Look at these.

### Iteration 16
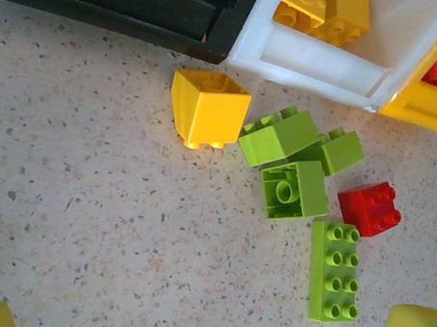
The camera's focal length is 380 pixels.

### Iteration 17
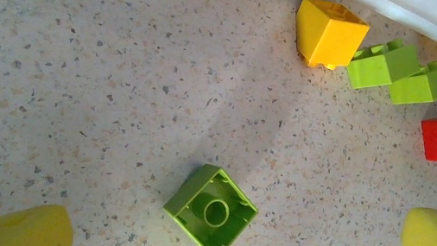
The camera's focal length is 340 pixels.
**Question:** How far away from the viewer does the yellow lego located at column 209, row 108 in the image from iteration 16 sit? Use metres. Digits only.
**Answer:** 0.19

